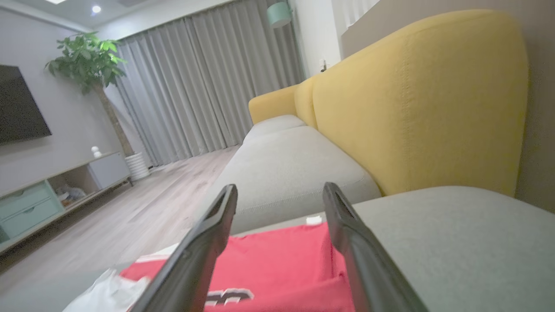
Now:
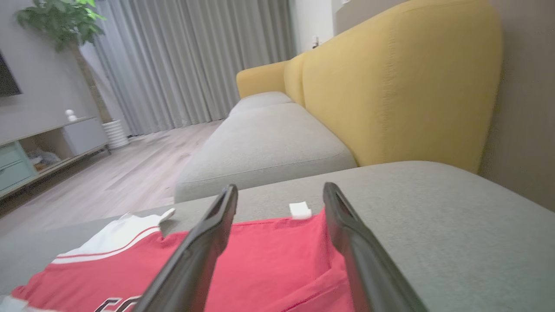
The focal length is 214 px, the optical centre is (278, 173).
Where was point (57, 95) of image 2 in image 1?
[83, 134]
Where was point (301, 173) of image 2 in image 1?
[321, 203]
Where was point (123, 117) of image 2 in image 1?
[144, 149]
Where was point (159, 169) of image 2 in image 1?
[178, 199]
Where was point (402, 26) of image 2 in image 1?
[415, 47]
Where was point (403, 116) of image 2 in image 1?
[426, 138]
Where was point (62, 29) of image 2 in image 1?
[88, 74]
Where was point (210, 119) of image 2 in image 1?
[226, 146]
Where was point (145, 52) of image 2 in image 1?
[163, 88]
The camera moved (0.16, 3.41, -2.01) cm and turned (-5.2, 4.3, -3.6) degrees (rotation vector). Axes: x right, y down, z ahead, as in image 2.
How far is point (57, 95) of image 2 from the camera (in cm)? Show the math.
In image 1: (83, 134)
Lens distortion: too large to triangulate
Estimated depth ≈ 234.4 cm
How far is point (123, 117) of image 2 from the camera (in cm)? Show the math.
In image 1: (144, 149)
Lens distortion: small
Without the rotation = (144, 149) rotated by (5.2, -4.3, 3.6) degrees = (121, 118)
Shift in x = 121 - 123 = -2 px, too small to triangulate
Estimated depth ≈ 342.2 cm
